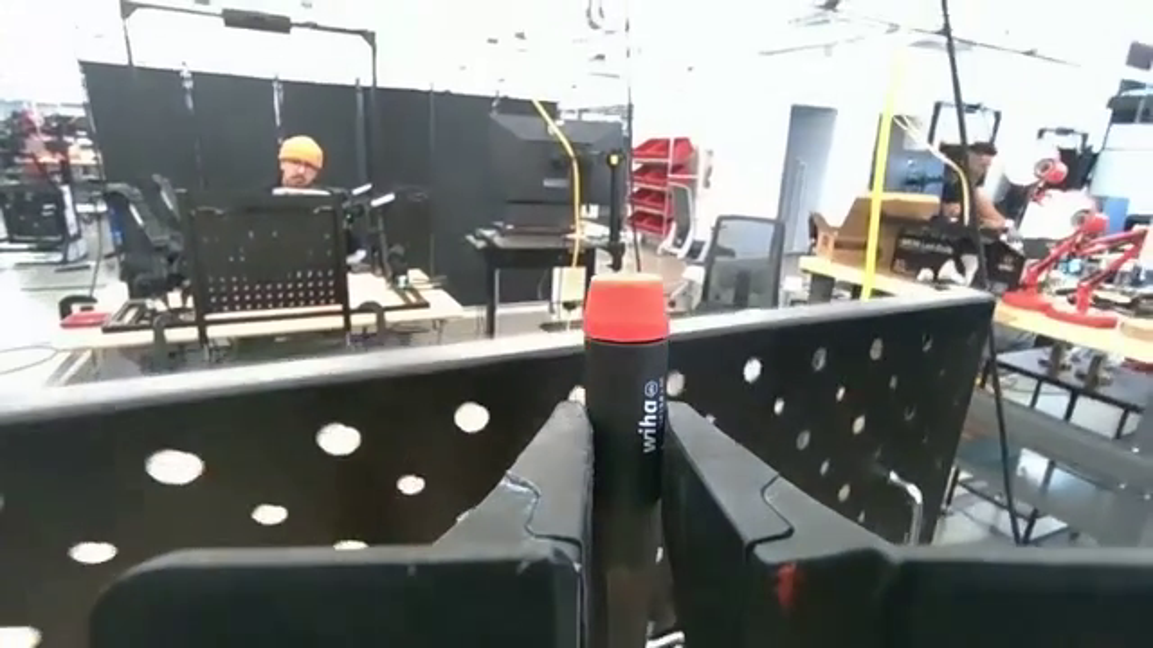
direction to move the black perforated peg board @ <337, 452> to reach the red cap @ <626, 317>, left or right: right
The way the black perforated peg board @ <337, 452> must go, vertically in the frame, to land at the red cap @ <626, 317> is up.
